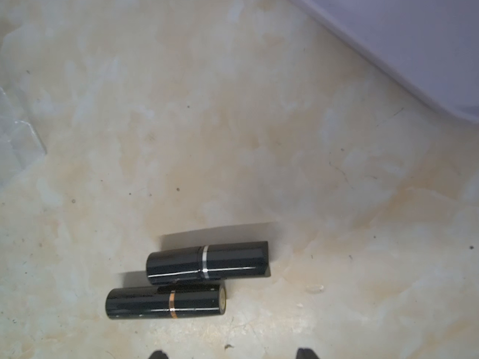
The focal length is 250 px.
Q: Is the silver-banded lipstick seen at 207,263 on the gripper's line, within 1.1 in? Answer in JSON.
A: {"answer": true}
Q: How much more must the gripper move forward for its fingers to be level with the silver-banded lipstick seen at 207,263 (inches)? Answer in JSON.
A: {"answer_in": 2}
Q: distance from fingertips to the copper-banded lipstick seen at 165,302 (inches)? Answer in JSON.
A: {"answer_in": 3}
